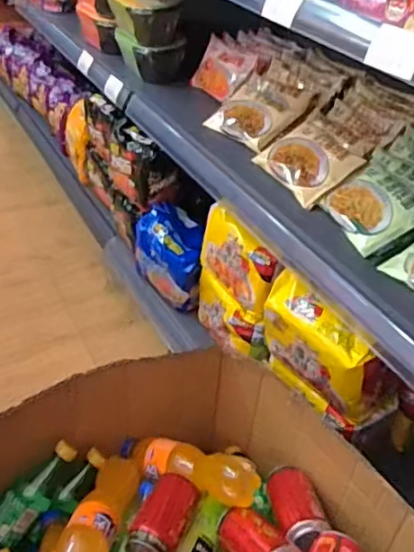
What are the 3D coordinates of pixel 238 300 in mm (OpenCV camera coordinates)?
(56, 44, 1040)

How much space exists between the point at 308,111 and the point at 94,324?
0.720 meters

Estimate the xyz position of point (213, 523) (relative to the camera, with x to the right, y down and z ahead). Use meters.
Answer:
(0.009, 0.333, 0.780)

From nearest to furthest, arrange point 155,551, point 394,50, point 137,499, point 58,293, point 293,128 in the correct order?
1. point 394,50
2. point 155,551
3. point 137,499
4. point 293,128
5. point 58,293

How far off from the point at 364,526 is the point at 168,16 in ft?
3.340

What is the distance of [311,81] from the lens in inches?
43.26

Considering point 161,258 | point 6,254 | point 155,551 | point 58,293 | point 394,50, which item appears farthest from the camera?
point 6,254

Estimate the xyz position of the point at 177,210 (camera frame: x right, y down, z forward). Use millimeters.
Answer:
(-65, -144, 1238)

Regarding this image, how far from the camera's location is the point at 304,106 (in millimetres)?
1055

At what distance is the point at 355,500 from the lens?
30.28 inches

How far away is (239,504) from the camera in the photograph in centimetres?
74.4

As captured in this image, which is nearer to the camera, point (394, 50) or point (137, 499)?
point (394, 50)

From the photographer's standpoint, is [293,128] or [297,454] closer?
[297,454]

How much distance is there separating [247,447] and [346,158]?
49.4 cm

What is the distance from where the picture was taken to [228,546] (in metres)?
0.740

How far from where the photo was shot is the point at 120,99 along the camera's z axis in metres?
1.280

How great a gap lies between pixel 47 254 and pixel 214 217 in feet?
2.505

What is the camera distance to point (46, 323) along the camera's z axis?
1.384 meters

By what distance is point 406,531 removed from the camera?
690 millimetres

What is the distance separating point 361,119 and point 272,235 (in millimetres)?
296

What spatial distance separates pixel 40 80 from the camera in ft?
6.023

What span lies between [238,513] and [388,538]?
7.38 inches
